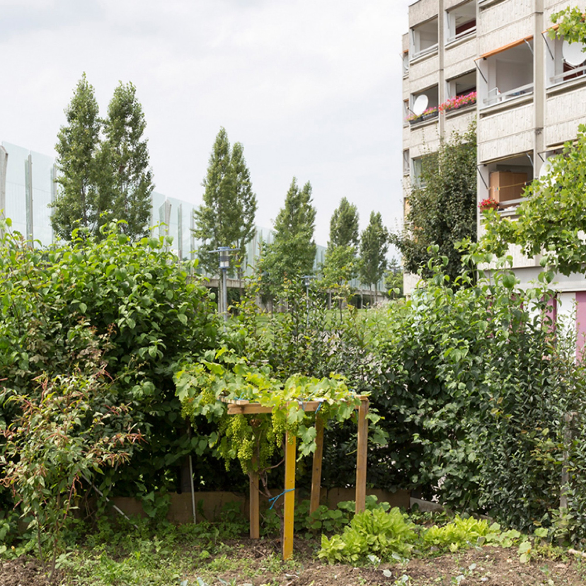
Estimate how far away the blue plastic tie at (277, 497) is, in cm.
453.5
